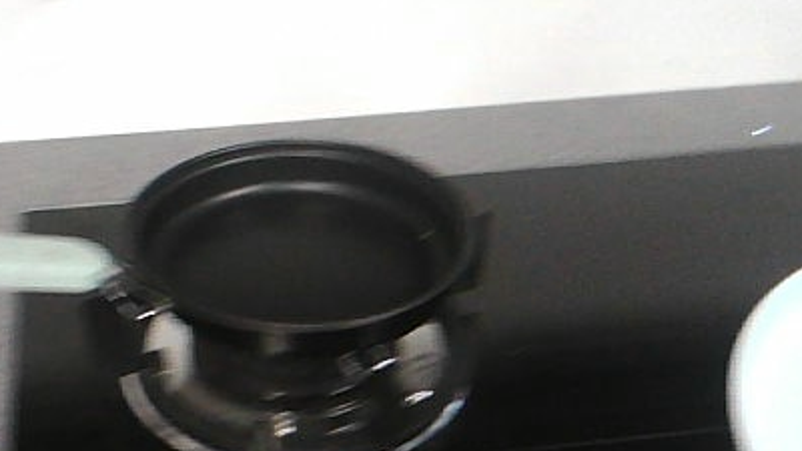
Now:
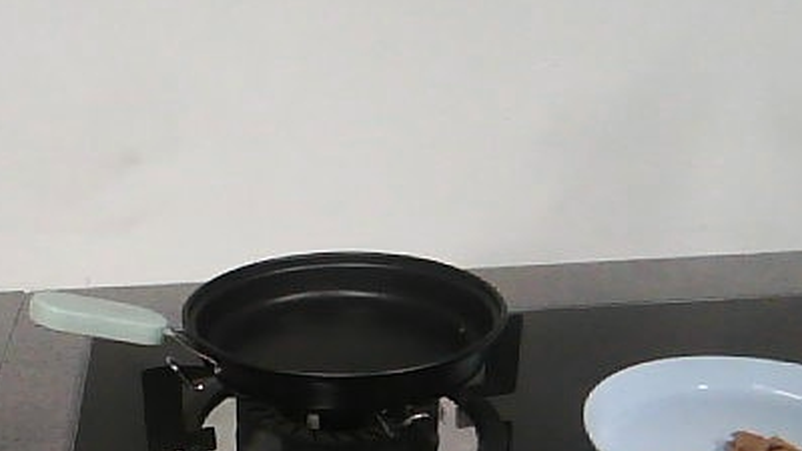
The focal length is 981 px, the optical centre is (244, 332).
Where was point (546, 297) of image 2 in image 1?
[505, 148]
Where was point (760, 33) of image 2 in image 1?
out of view
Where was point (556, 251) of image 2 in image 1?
[516, 88]
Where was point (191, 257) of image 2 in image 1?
[125, 105]
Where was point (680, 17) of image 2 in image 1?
out of view
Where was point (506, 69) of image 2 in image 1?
out of view
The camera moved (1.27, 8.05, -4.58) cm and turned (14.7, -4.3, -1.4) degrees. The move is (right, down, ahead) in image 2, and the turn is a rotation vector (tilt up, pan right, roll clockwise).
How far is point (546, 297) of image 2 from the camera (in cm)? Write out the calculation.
Match in image 1: (505, 148)
Lens distortion: small
With the camera's turn undone = (505, 148) rotated by (-14.7, 4.3, 1.4) degrees = (583, 408)
Parallax in y = 408 - 297 = 111 px
Pixels from centre = 408 - 332 = 76 px
Depth = (focal length * move down - pixels from centre * move ahead) / parallax = (981 * 8.05 - 76 * (-4.58)) / 111 = (7897.05 - (-348.08)) / 111 = 8245.13 / 111 = 74.3 cm
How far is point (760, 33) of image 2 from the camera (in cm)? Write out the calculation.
Match in image 1: out of view, so can't triangulate
Depth by eye: about 73.5 cm
